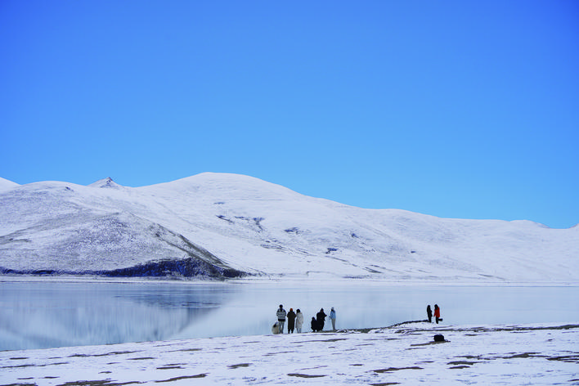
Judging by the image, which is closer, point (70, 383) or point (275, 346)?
point (70, 383)

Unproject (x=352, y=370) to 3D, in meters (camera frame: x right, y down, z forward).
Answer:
(1.90, 5.34, 15.12)

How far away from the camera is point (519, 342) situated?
2078 cm

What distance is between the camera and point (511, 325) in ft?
101

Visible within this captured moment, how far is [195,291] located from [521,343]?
63268 mm

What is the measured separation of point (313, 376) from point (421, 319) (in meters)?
30.0

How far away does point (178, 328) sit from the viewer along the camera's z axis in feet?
113

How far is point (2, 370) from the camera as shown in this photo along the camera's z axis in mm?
17922

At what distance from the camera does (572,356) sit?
15438 millimetres

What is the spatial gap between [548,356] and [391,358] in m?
4.95

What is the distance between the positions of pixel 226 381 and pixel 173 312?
31.0 meters

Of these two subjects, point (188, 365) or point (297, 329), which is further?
point (297, 329)

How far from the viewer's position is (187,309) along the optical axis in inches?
1855

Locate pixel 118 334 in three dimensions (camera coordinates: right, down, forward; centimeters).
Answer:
(-1078, 888, 3173)

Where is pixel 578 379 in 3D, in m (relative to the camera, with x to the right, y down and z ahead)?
(6.55, 4.24, 11.43)

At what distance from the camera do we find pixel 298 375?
1472 cm

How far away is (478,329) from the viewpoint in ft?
95.5

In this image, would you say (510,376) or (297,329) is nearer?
(510,376)

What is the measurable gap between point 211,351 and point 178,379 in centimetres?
726

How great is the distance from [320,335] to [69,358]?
44.9ft

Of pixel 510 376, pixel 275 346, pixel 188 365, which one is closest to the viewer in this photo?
pixel 510 376

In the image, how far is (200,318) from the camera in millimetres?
40312

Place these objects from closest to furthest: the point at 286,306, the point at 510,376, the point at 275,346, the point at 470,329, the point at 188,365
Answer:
the point at 510,376
the point at 188,365
the point at 275,346
the point at 470,329
the point at 286,306
